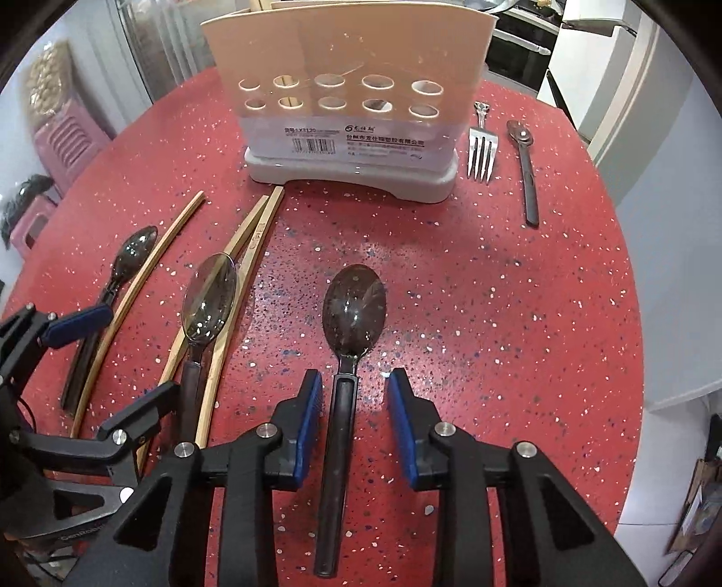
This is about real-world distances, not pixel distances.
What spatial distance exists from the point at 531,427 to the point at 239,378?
15.6 cm

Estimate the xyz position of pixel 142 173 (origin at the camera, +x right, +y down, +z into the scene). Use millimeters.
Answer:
(-233, -149, 212)

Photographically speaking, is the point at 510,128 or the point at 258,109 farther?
the point at 510,128

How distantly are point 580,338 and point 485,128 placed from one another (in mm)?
229

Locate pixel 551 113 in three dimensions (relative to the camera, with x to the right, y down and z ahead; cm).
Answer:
(31.6, -31.2, 27.2)

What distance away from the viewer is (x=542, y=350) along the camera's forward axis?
0.433 feet

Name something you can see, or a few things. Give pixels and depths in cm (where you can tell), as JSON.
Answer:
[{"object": "metal fork", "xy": [482, 151], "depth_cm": 18.4}, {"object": "small dark spoon", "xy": [525, 166], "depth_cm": 18.9}, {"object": "pink stool", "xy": [62, 131]}, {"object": "speckled red table", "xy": [518, 316], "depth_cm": 14.1}]

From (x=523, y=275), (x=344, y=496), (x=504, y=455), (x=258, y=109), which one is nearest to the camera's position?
(x=504, y=455)

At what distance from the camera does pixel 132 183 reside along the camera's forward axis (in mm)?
206

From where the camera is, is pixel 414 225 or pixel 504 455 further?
pixel 414 225

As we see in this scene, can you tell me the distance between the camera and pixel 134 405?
0.090 meters

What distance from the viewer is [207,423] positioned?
11.4 cm

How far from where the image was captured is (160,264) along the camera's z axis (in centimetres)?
16.1

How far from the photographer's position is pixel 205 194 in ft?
0.610

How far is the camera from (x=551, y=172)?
19.8cm

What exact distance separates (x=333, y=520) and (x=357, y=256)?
0.454 feet

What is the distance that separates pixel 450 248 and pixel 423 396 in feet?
0.294

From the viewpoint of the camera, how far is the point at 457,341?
136 mm
